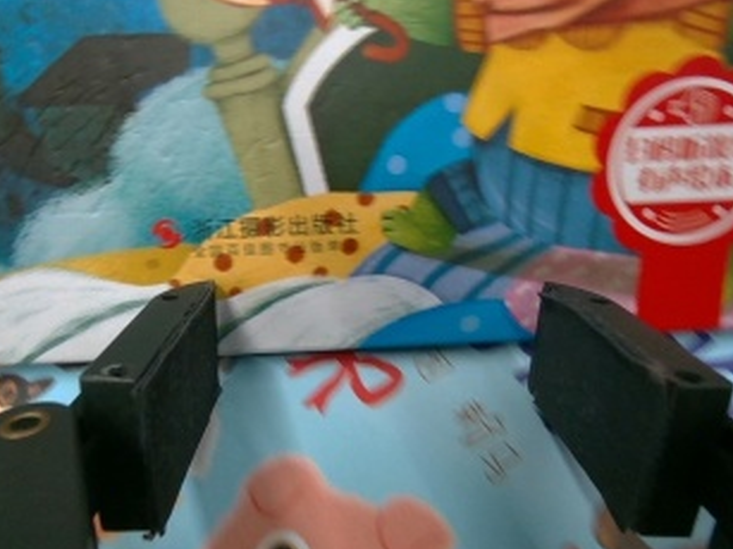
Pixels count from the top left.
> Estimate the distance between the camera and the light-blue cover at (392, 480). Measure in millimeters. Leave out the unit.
96
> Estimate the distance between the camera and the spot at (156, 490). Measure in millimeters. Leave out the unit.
62
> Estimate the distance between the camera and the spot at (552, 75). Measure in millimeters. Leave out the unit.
109
